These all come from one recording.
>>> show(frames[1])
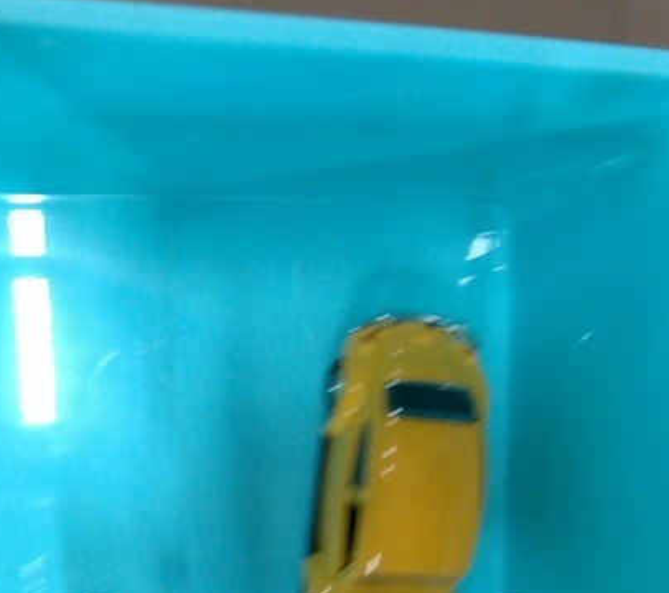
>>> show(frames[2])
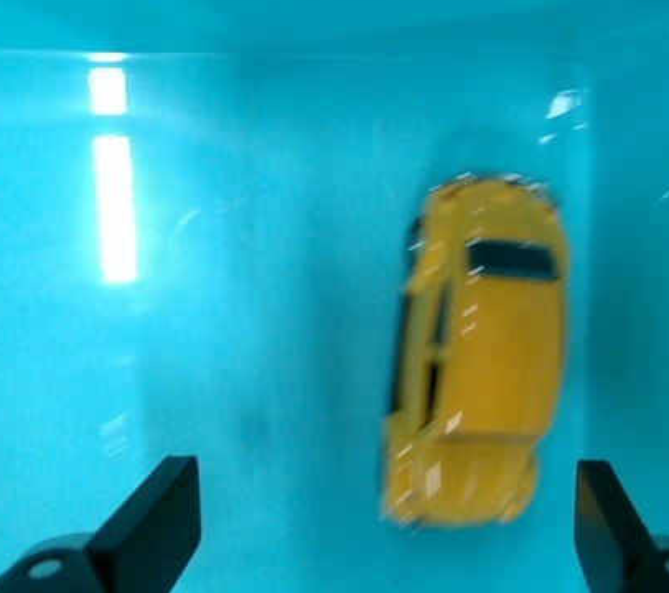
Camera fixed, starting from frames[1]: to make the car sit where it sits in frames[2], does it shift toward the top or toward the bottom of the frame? toward the top
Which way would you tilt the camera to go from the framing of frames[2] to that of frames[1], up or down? up
